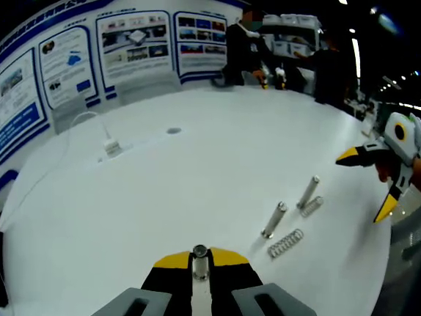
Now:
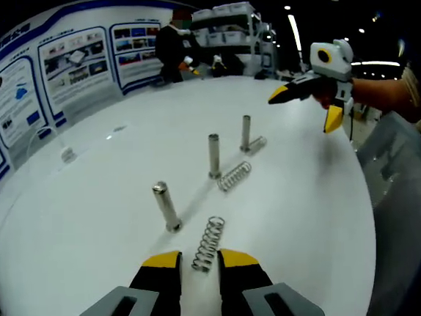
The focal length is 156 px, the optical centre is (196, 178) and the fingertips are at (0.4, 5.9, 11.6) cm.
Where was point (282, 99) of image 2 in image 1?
[349, 162]
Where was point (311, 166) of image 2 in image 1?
[352, 234]
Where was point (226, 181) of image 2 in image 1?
[276, 249]
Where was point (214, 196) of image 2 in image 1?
[261, 258]
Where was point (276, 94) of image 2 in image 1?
[345, 156]
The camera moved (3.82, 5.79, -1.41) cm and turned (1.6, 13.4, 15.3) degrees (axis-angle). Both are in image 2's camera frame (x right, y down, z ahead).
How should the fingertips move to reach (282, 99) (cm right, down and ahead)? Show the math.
Same point in image 1: (349, 162)
Lens distortion: significant, but it mostly cancels in the depth
Corrected for the turn = (349, 162) rotated by (-1.6, -13.4, -15.3) degrees = (283, 140)
Parallax in y = 140 - 99 = 41 px
Pixels from centre = 140 - 178 = -38 px
Depth = (focal length * move down - pixels from centre * move ahead) / parallax = (156 * 5.79 - (-38) * (-1.41)) / 41 = (903.24 - 53.58) / 41 = 849.66 / 41 = 20.7 cm
Right of the camera ~ 14.5 cm
Down from the camera ~ -13.2 cm
From the fingertips = (right, down, depth) - fingertips = (14.5, -13.2, 20.7) - (0.4, 5.9, 11.6) = (14.1, -19.1, 9.1) cm
Between the fingers? no
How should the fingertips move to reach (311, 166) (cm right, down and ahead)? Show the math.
Same point in image 1: (352, 234)
Lens distortion: too large to triangulate
Estimated depth ~ 19.8 cm
Right of the camera ~ 18.3 cm
Down from the camera ~ -2.0 cm
From the fingertips = (right, down, depth) - fingertips = (18.3, -2.0, 19.8) - (0.4, 5.9, 11.6) = (17.9, -7.9, 8.2) cm
Between the fingers? no
